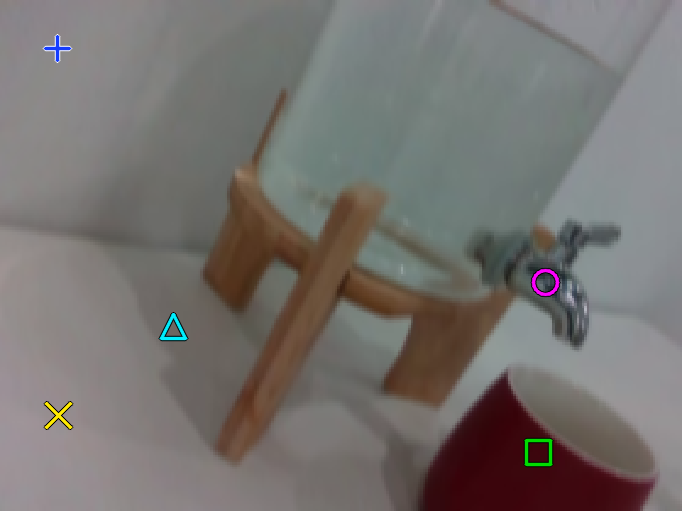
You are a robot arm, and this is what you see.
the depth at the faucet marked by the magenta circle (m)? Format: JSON {"estimate_m": 0.293}
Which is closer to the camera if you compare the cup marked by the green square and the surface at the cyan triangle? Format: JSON {"estimate": "cup marked by the green square"}
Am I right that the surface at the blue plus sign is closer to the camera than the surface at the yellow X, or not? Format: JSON {"estimate": false}
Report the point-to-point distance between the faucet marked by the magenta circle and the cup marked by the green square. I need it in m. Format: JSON {"estimate_m": 0.075}
